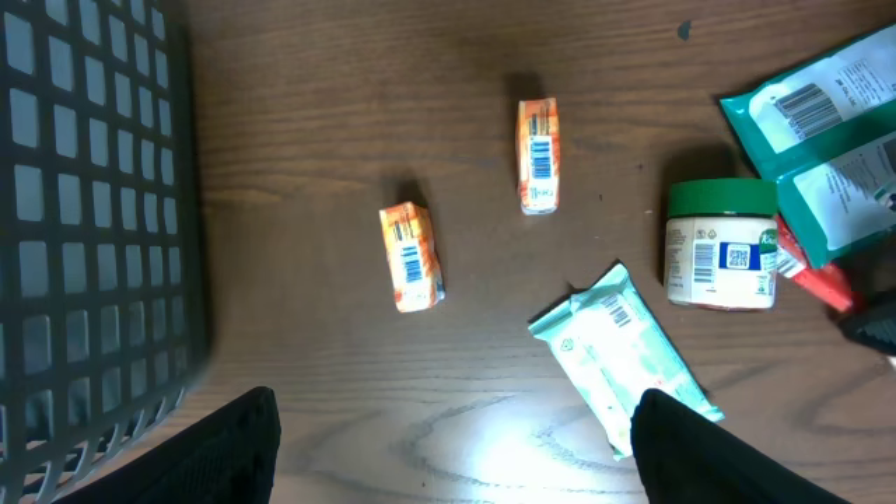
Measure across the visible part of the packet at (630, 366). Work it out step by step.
Actual size ≈ 7.4 cm
Edges: (584, 397), (668, 341)
Size in pixels = √((668 − 584)² + (397 − 341)²) = 101 px
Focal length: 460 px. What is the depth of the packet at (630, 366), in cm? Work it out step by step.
Distance = focal length × actual size ÷ size in pixels = 460 × 7.4 ÷ 101 = 33.7 cm
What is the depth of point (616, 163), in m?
0.35
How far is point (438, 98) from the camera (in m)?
0.37
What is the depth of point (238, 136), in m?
0.38
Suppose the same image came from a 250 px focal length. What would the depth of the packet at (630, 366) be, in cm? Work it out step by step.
Distance = focal length × actual size ÷ size in pixels = 250 × 7.4 ÷ 101 = 18.3 cm
